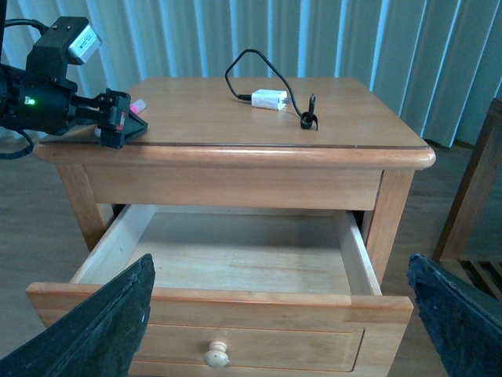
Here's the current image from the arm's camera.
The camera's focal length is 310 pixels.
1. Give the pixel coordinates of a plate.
no plate in this image
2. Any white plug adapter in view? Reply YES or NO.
YES
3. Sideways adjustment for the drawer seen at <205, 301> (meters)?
left by 0.052
